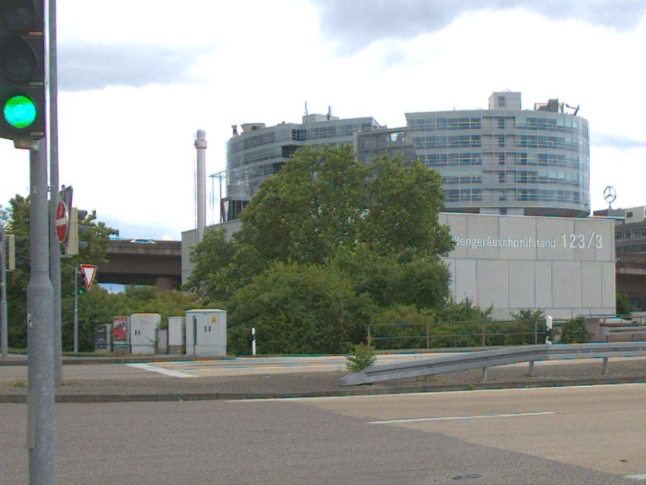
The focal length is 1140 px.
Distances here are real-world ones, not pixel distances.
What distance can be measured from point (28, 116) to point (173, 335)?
40.7 metres

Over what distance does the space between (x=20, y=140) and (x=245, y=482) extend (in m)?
4.44

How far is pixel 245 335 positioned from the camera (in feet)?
156

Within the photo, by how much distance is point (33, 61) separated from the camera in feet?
24.0

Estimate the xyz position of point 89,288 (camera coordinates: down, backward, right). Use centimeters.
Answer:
(189, -5001, -985)

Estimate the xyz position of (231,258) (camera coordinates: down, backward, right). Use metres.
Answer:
(1.07, -79.65, -6.22)

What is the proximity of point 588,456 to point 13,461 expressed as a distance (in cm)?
610

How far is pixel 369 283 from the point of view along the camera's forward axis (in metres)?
49.9

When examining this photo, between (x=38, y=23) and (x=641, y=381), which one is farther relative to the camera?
(x=641, y=381)

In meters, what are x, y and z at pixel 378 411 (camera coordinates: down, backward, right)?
(2.47, -17.44, 0.85)

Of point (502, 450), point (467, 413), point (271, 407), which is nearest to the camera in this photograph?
point (502, 450)

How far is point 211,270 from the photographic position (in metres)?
80.9

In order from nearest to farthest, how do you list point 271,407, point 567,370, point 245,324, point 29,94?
point 29,94 < point 271,407 < point 567,370 < point 245,324

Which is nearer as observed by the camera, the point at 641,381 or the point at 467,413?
the point at 467,413

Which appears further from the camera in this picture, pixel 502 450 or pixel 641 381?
pixel 641 381

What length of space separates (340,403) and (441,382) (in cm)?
362

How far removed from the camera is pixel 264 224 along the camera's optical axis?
80.3m

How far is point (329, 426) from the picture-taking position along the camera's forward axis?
1553 cm

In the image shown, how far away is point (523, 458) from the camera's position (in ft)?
38.7

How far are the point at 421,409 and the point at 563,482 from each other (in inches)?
293

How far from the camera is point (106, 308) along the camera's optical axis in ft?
164

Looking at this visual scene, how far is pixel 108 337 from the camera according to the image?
49.0 metres

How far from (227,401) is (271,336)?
1087 inches
